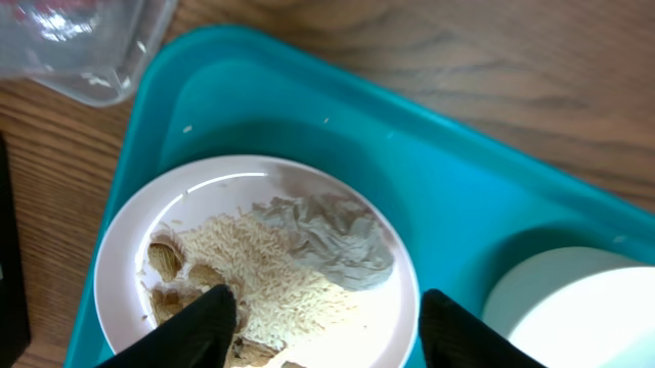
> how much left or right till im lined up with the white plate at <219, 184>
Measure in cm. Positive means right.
-6
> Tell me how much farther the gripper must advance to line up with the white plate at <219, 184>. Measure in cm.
10
